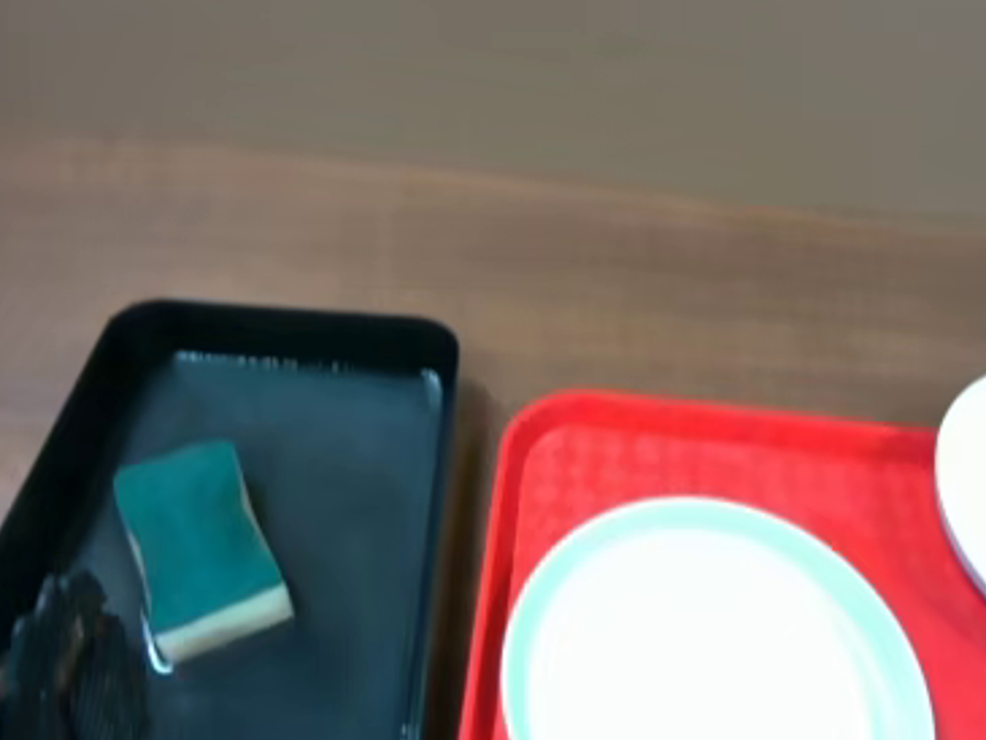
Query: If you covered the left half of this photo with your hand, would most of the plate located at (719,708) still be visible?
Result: Yes
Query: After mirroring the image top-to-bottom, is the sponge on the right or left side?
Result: Left
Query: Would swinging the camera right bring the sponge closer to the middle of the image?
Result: No
